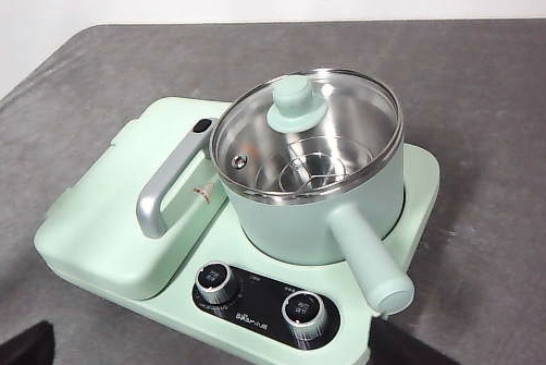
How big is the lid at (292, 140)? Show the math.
Actual span ≈ 14.9 cm
Edge pixels: (217, 166), (397, 105)
Apparent span = √((397 - 217)² + (166 - 105)²) = 190 px
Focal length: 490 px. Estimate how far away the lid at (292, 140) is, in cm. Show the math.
Distance from the camera = focal length · actual span / apparent span = 490 · 14.9 / 190 = 38.4 cm
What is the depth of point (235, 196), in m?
0.402
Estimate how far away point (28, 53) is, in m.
1.280
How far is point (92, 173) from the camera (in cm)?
55.7
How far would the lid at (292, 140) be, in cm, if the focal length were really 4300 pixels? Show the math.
Distance from the camera = focal length · actual span / apparent span = 4300 · 14.9 / 190 = 337.2 cm
